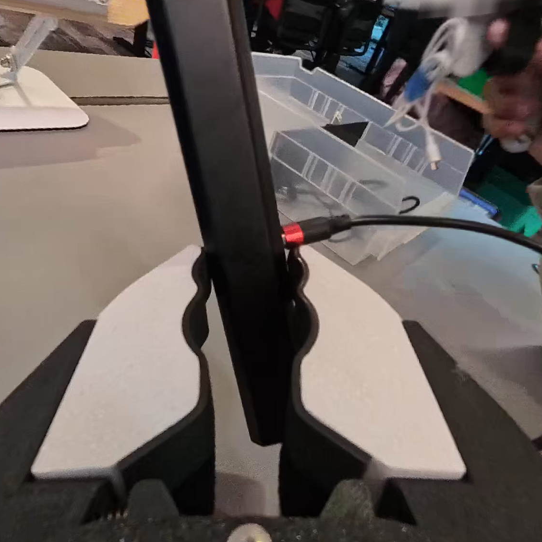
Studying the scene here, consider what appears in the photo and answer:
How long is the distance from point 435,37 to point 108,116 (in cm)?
35.7

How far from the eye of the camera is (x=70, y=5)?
32.5 cm

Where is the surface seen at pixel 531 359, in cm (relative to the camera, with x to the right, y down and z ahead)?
(24.1, 8.3, 36.9)

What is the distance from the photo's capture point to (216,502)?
0.615ft

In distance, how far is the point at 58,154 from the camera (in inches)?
14.59

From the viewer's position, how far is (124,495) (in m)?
0.061

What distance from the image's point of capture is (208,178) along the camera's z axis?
10.9 cm

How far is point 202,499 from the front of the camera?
18.6cm

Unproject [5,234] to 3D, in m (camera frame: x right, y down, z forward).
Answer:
(-0.193, -0.026, 0.272)

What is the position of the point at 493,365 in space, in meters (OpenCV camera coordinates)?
(0.192, 0.083, 0.343)

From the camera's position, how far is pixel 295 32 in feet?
9.271

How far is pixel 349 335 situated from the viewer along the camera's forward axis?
89mm

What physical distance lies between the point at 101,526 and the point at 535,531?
60mm

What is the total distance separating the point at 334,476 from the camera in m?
0.069
